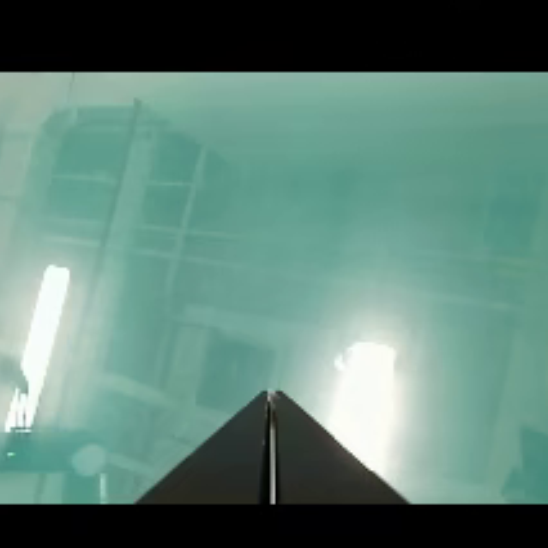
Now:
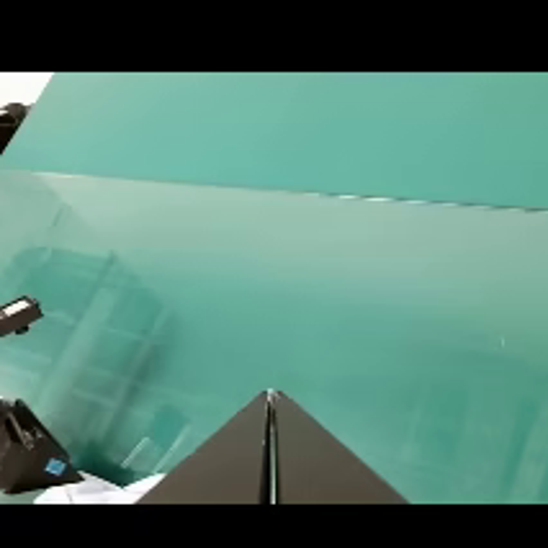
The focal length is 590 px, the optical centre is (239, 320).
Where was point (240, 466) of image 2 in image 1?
on the gripper
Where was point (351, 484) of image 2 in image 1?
on the gripper
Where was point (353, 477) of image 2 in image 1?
on the gripper
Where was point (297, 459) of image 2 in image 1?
on the gripper
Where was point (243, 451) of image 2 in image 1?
on the gripper
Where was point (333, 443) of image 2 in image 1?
on the gripper
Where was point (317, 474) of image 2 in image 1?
on the gripper
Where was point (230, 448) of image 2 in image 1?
on the gripper
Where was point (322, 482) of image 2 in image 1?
on the gripper
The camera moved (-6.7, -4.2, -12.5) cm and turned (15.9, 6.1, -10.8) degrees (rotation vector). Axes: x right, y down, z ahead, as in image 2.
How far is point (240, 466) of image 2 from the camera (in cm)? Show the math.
Match in image 1: it moves with the camera, so can't triangulate
Estimated depth ~ 11.7 cm
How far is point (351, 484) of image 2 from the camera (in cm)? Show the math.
Match in image 1: it moves with the camera, so can't triangulate
Estimated depth ~ 11.2 cm
